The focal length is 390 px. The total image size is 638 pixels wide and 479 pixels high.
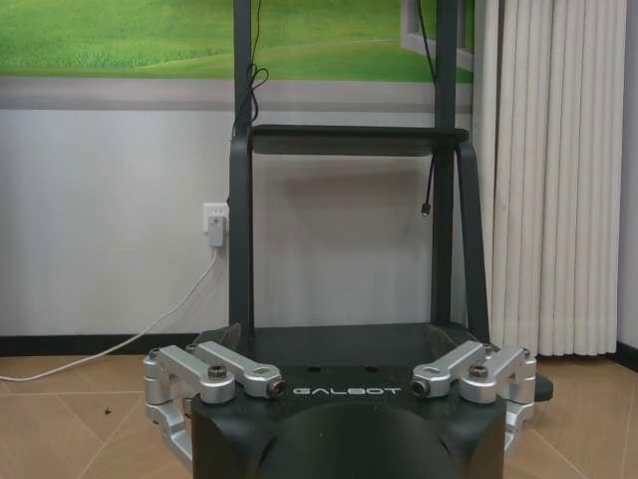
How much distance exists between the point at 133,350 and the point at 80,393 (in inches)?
9.15

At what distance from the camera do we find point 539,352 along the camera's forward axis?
1034 millimetres

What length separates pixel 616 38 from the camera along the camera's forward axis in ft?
3.222

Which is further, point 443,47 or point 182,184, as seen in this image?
point 182,184

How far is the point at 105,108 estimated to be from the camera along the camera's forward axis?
1066mm

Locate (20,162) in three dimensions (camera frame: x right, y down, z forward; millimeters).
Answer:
(-805, -222, 1065)

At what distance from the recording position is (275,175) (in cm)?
110.9

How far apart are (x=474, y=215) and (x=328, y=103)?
51.1 cm

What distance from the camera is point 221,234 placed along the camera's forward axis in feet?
3.532

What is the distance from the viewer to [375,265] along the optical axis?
3.771 ft

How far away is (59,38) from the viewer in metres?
1.043

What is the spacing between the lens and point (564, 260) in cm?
102.6

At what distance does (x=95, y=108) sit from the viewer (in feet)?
3.491

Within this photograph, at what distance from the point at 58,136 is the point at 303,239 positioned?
73.2 centimetres

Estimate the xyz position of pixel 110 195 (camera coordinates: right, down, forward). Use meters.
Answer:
(-0.569, -0.134, 1.088)

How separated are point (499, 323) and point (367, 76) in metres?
0.768

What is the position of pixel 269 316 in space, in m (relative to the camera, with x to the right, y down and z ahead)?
(-0.128, 0.216, 1.142)

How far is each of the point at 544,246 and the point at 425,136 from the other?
18.86 inches

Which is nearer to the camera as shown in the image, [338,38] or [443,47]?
[443,47]

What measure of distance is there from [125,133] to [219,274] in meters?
0.472
